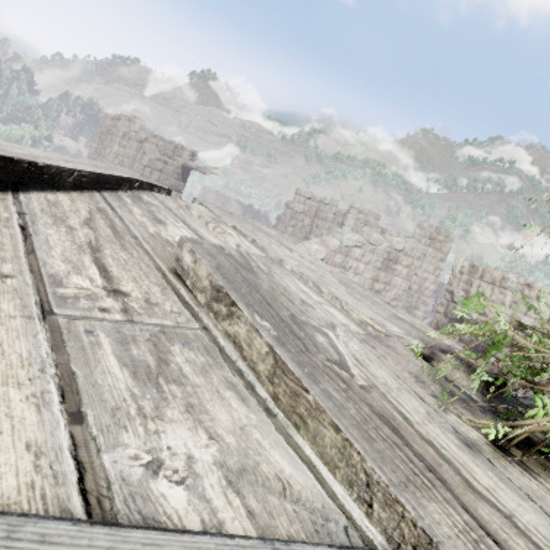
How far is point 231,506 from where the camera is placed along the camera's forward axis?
1159mm

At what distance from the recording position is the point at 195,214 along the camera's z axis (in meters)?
4.49

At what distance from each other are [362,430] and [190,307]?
1.09 m

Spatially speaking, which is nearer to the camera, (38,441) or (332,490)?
(38,441)

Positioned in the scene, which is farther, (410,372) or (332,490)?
(410,372)

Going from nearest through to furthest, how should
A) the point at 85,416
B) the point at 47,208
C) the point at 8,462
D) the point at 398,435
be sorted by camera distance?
the point at 8,462 < the point at 85,416 < the point at 398,435 < the point at 47,208

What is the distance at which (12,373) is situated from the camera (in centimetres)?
137

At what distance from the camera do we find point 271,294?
2.24 m

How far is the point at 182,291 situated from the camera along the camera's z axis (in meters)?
2.40

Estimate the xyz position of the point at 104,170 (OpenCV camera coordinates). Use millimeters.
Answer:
(-1388, -889, 4113)

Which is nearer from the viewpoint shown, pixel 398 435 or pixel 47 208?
pixel 398 435

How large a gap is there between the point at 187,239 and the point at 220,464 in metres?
1.44

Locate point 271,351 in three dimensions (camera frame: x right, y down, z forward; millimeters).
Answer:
(0, 269, 1721)

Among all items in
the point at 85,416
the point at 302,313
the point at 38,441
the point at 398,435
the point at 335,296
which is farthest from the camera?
the point at 335,296

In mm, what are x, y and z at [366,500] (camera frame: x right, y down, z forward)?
(251, 594, 1270)

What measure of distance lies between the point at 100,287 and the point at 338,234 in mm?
15403

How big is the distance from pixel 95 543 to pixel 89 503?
0.82ft

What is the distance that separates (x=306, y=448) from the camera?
148cm

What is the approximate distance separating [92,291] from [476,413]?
67.4 inches

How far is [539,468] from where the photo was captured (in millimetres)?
1733

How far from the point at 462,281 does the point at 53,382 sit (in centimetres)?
1197

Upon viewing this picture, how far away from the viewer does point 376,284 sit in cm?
1838

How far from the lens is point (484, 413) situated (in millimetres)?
2096
